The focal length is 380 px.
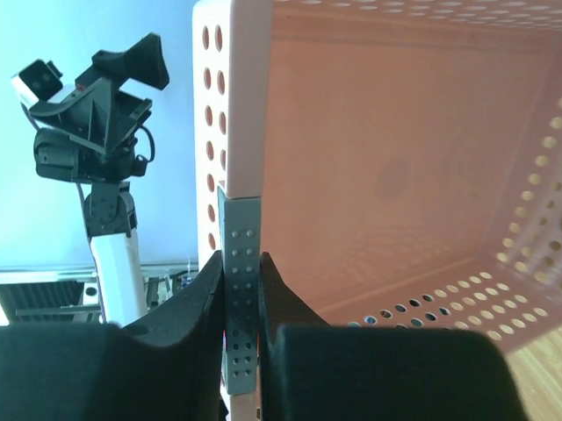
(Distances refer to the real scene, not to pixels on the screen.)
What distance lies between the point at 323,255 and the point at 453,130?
0.402ft

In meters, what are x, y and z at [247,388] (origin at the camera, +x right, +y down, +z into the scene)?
(-0.011, 0.060, 0.126)

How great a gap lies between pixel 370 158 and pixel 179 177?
0.640 metres

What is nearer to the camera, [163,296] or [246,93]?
[246,93]

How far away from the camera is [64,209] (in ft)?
2.634

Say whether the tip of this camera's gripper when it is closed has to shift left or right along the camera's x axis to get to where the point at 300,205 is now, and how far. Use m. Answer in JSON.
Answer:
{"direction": "right", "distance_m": 0.026}

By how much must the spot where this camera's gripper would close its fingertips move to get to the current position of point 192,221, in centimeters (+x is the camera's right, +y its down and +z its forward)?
(-19.3, 0.7, 72.7)

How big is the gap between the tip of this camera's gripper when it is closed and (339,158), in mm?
101

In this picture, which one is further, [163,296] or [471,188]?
[163,296]

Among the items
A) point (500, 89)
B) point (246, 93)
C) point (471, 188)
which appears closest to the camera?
point (246, 93)

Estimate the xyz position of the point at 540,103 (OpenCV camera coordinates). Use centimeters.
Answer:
(19.2, -7.9, 28.8)

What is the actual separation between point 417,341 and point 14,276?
1068 millimetres

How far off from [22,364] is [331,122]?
0.641 feet

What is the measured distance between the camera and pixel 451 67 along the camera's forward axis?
23.6cm

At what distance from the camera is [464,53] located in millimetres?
236

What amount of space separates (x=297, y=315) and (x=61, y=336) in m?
0.058

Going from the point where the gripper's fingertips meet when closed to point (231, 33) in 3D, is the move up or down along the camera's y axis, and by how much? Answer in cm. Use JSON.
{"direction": "up", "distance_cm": 5.9}

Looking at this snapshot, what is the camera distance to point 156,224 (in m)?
0.862

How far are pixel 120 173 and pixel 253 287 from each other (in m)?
0.451

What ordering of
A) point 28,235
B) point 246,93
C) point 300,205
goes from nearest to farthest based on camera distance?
point 246,93 → point 300,205 → point 28,235

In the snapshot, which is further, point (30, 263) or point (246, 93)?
point (30, 263)

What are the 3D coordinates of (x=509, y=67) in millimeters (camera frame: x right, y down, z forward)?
(153, -96, 260)

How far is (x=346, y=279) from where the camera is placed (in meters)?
0.267

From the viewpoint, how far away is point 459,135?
0.870 feet

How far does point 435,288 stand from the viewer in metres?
0.303

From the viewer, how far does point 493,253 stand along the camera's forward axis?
0.334m

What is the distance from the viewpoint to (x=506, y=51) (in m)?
0.251
